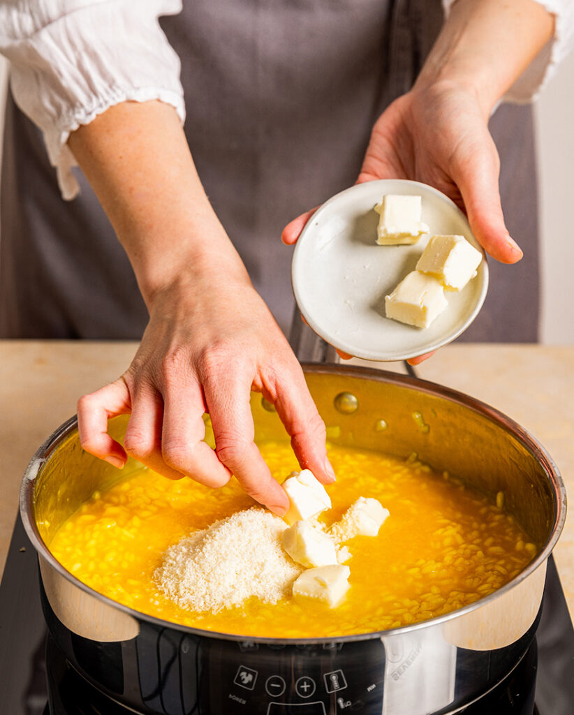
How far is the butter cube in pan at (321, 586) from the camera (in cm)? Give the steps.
Edges: (292, 586), (350, 586)
Physical size: about 2.5 cm
Apparent size = 350 - 292 = 58 px
Focal length: about 1400 px
Depth = focal length * physical size / apparent size = 1400 * 2.5 / 58 = 60.3 cm
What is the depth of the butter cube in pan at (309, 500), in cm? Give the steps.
Edges: (295, 472), (309, 519)
Physical size: about 2.3 cm
Apparent size = sqrt((309 - 295)^2 + (519 - 472)^2) = 49 px
Depth = focal length * physical size / apparent size = 1400 * 2.3 / 49 = 65.7 cm
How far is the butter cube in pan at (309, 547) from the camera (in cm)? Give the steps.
Edges: (282, 545), (335, 545)
Physical size: about 2.4 cm
Apparent size = 335 - 282 = 53 px
Depth = focal length * physical size / apparent size = 1400 * 2.4 / 53 = 63.4 cm
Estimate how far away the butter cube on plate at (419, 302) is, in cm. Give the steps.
Edges: (436, 278), (397, 321)
Physical size: about 2.8 cm
Apparent size = sqrt((436 - 397)^2 + (321 - 278)^2) = 58 px
Depth = focal length * physical size / apparent size = 1400 * 2.8 / 58 = 67.6 cm
